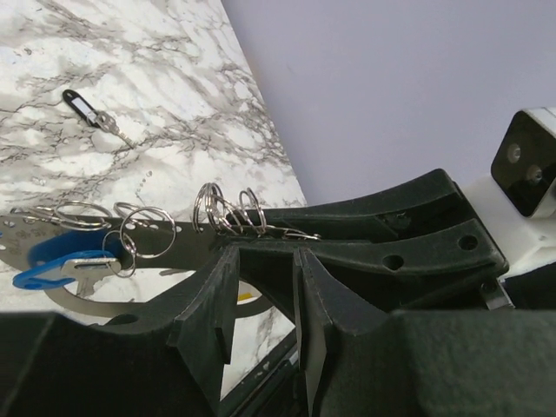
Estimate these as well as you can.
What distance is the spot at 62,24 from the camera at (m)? Its depth is about 0.388 meters.
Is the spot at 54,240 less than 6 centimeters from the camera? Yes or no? No.
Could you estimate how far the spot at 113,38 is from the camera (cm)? Roughly 44.4 centimeters from the viewpoint.
